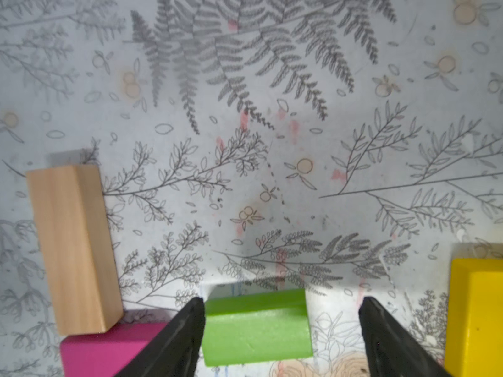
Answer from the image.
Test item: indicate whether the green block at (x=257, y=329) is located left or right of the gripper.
That's left.
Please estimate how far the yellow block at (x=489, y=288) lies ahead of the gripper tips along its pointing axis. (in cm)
About 1.2cm.
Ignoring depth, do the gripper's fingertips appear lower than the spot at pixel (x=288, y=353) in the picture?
No.
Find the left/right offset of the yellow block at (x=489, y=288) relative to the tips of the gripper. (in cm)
Something like 10.3cm right.
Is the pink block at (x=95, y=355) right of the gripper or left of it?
From what I can see, left.
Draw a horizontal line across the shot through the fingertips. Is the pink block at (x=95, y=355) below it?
Yes.
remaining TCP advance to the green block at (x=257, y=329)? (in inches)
The green block at (x=257, y=329) is 0.3in ahead.
